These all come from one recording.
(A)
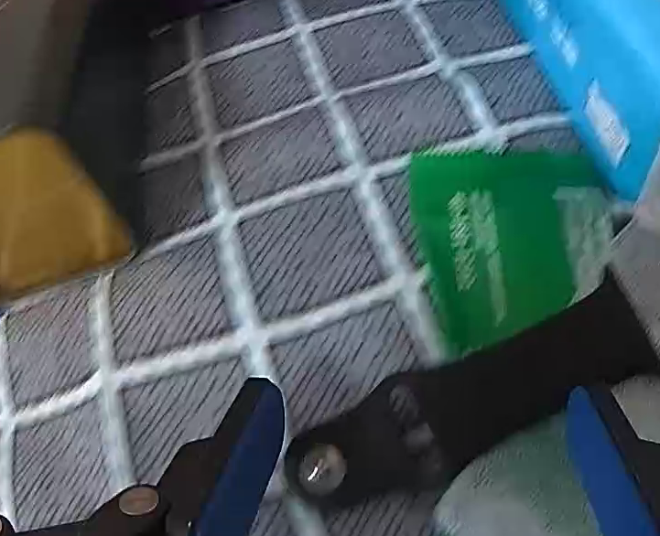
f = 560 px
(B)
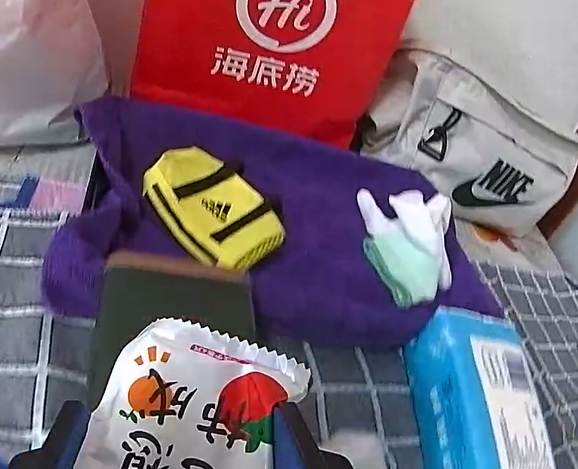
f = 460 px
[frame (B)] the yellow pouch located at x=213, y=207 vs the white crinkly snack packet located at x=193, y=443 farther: yellow pouch
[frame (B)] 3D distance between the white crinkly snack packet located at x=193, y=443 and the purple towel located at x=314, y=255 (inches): 10.5
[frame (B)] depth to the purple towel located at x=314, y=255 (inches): 14.6
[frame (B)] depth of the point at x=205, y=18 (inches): 13.8
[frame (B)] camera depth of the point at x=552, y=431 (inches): 13.5
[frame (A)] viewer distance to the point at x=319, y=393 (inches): 5.4
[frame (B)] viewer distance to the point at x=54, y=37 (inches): 10.9
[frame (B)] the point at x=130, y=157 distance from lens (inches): 14.2
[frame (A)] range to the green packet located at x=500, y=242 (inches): 5.7
